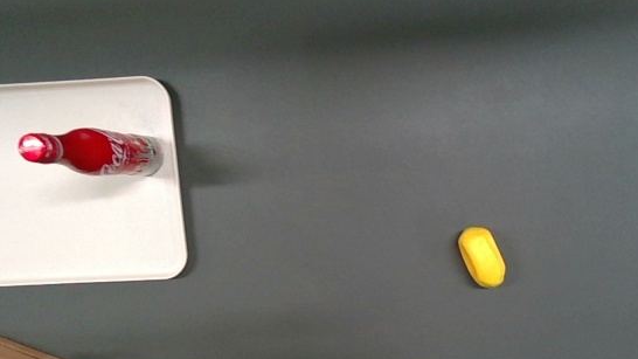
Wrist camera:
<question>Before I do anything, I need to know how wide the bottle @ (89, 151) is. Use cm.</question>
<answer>About 4.7 cm across.</answer>
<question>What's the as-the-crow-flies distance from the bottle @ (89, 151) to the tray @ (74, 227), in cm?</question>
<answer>approx 20.0 cm</answer>
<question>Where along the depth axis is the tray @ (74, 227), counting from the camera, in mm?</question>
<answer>The camera is 613 mm from the tray @ (74, 227).</answer>
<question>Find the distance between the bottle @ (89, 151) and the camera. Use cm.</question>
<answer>Maybe 46.8 cm.</answer>
